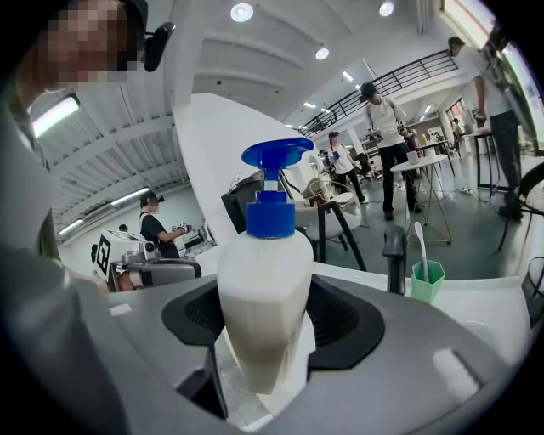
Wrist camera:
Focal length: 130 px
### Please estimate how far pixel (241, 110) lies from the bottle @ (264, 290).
About 360 centimetres.

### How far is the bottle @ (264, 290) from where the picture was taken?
About 6 centimetres.

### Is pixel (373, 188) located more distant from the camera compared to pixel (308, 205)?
Yes.

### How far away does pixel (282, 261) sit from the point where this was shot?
About 6 centimetres.

